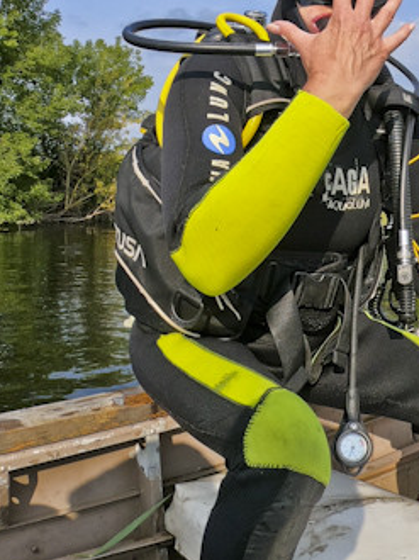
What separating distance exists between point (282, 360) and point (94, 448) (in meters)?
0.92

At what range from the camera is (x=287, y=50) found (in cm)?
222

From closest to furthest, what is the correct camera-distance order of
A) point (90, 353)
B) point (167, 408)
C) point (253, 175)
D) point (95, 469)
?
point (253, 175) → point (167, 408) → point (95, 469) → point (90, 353)

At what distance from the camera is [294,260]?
258 centimetres

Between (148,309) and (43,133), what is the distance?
37234mm

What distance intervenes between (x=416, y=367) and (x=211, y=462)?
1.09 m

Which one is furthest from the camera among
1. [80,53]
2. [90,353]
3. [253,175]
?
[80,53]

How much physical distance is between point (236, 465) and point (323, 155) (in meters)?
0.93

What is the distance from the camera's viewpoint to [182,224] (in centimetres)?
209

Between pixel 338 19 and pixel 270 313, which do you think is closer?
pixel 338 19

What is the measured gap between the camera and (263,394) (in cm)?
219

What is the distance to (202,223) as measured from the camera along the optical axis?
1.99 m

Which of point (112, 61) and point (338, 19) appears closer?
point (338, 19)

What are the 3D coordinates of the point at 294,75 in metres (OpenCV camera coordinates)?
(0.29, -0.69, 2.48)

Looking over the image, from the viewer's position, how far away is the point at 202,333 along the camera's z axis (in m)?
2.47

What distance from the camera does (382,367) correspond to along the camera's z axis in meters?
2.82

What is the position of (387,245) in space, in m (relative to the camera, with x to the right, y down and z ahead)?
(0.72, -0.14, 2.90)

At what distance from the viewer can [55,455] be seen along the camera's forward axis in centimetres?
292

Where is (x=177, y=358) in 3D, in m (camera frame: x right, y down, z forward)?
(-0.10, 0.26, 2.43)

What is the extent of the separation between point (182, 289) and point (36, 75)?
38.5m

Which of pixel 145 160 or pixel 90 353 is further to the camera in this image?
pixel 90 353

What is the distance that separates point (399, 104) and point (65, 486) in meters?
1.99

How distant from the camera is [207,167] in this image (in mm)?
2142
